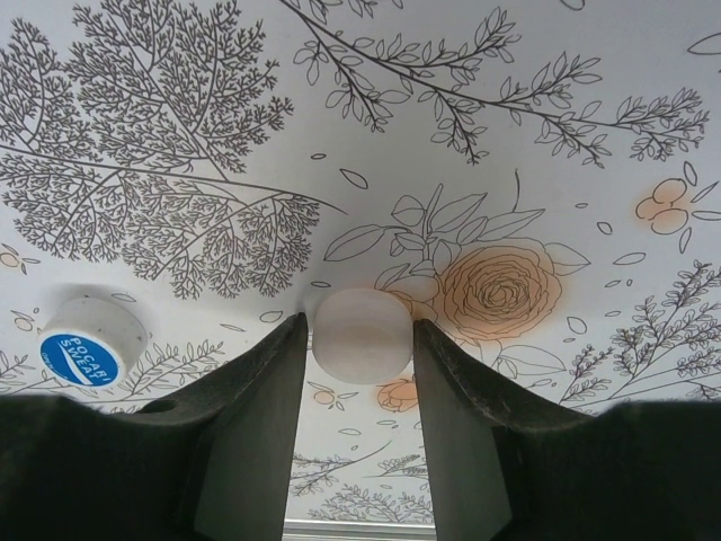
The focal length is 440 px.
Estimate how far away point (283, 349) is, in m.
0.11
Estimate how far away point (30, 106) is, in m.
0.11
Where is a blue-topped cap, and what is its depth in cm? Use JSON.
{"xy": [89, 344], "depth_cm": 13.9}
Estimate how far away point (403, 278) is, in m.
0.14
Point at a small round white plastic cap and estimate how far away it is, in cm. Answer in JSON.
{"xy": [361, 331], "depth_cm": 13.8}
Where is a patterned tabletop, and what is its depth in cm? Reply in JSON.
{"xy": [586, 135], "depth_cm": 11.1}
